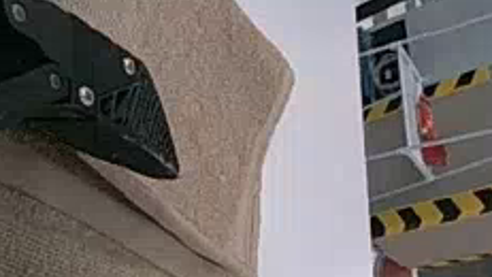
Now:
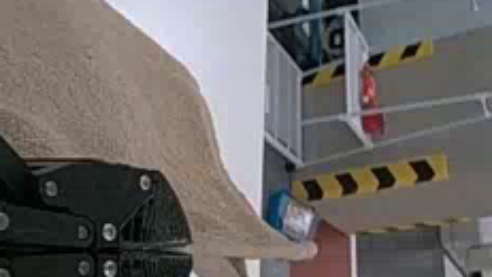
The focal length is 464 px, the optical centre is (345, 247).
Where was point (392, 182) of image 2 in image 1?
[457, 213]
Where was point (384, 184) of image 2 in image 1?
[448, 216]
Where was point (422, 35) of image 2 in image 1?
[477, 61]
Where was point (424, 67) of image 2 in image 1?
[483, 92]
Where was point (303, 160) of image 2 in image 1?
hidden
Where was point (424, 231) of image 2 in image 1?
[484, 260]
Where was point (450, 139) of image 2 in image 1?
out of view
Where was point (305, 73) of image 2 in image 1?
hidden
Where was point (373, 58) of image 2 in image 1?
[428, 89]
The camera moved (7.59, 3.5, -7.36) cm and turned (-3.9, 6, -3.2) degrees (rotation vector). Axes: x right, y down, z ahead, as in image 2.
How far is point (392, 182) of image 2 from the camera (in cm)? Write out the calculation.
In image 1: (457, 213)
Lens distortion: small
Corrected for the turn = (457, 213) rotated by (3.9, -6, 3.2) degrees = (410, 187)
Parallax in x = 410 − 392 = 18 px
Pixels from centre = 410 − 345 = 65 px
Depth = (focal length × move right − pixels from centre × move ahead) ÷ parallax = (464 × 7.59 − 65 × (-7.36)) ÷ 18 = (3521.76 − (-478.4)) ÷ 18 = 4000.16 ÷ 18 = 222.2 cm
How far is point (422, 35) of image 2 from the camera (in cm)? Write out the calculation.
In image 1: (477, 61)
Lens distortion: small
Corrected for the turn = (477, 61) rotated by (3.9, -6, 3.2) degrees = (440, 35)
Parallax in x = 440 − 422 = 18 px
Pixels from centre = 440 − 345 = 95 px
Depth = (focal length × move right − pixels from centre × move ahead) ÷ parallax = (464 × 7.59 − 95 × (-7.36)) ÷ 18 = (3521.76 − (-699.2)) ÷ 18 = 4220.96 ÷ 18 = 234.5 cm
